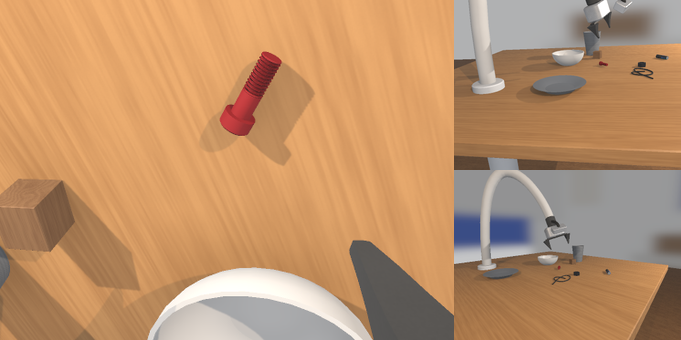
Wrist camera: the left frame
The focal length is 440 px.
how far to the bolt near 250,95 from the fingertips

10.9 centimetres, roughly.

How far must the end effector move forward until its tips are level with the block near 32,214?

I'd say 9.7 centimetres.

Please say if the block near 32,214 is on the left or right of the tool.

Left!

